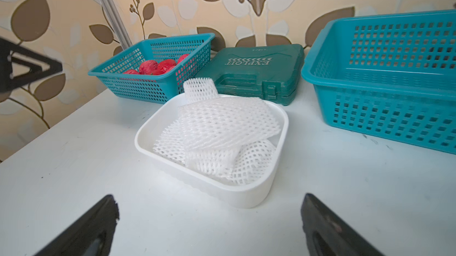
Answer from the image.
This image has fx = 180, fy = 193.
How much more must the gripper move forward for its fingers to be level with the white tub seen at (245, 195), in centimeters? Return JSON.
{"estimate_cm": 8.9}

What lateral offset do the fingertips have to make up to be aligned with the white tub seen at (245, 195), in centimeters? Return JSON. Use signs: + is left.
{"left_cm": -4.7}

